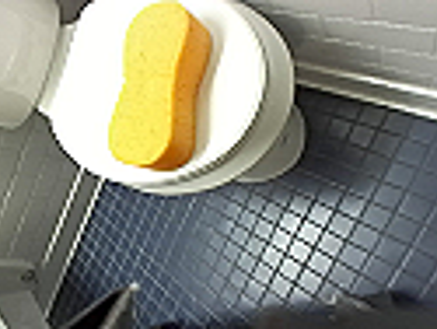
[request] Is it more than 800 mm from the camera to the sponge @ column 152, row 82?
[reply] No
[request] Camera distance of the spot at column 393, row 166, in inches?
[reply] It's about 28.4 in away.
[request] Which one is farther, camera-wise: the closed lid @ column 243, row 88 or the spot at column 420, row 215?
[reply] The farther one is the spot at column 420, row 215.
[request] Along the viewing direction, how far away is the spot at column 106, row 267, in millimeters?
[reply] Estimated at 1116 mm.
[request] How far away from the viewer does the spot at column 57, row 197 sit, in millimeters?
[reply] Approximately 1085 mm.
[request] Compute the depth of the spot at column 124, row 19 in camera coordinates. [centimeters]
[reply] Approximately 57.6 cm.
